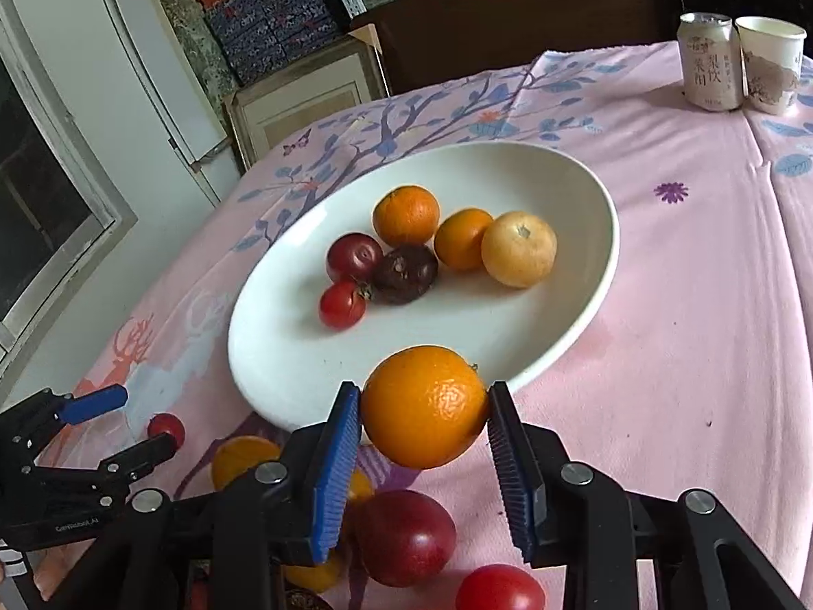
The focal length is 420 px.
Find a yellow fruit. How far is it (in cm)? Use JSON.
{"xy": [519, 242], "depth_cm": 21.9}
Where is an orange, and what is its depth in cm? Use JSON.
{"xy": [424, 400], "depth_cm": 10.8}
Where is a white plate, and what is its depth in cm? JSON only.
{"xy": [287, 363], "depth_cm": 25.4}
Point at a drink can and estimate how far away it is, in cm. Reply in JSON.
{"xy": [706, 34], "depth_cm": 26.4}
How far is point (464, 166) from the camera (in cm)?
32.9
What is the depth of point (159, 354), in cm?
34.3
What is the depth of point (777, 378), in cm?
14.0
